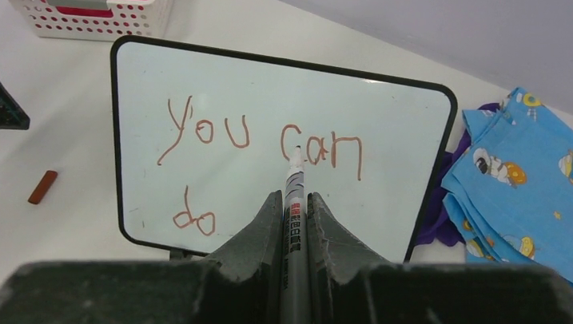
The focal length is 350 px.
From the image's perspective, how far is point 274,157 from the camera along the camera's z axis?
1.037 feet

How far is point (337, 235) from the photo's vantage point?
0.10 metres

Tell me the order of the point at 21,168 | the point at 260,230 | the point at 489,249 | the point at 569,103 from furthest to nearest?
the point at 569,103 > the point at 21,168 > the point at 489,249 > the point at 260,230

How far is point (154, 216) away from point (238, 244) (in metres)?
0.29

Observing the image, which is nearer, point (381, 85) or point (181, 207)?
point (381, 85)

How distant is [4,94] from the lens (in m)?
0.31

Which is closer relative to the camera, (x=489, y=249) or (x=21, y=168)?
(x=489, y=249)

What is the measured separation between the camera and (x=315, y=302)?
0.09 metres

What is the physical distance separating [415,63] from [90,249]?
0.56 metres

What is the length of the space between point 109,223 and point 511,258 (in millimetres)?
470

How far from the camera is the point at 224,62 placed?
29.1 cm

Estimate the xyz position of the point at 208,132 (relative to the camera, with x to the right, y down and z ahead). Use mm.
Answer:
(-70, -27, 315)

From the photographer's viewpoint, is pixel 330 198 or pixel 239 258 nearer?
pixel 239 258

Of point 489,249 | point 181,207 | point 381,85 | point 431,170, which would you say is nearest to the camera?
point 381,85

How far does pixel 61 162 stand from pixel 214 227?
0.770ft

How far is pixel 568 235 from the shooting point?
16.04 inches

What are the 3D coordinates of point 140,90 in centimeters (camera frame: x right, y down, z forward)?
(-12.9, -6.3, 30.8)

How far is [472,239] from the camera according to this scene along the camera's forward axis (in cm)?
40.5

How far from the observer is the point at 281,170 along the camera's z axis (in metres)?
0.32

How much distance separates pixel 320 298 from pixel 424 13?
61.0 cm

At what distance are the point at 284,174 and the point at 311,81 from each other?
0.291 feet

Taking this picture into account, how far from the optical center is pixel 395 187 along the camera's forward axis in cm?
31.1

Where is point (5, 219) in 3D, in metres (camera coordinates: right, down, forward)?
(-0.313, 0.064, 0.394)
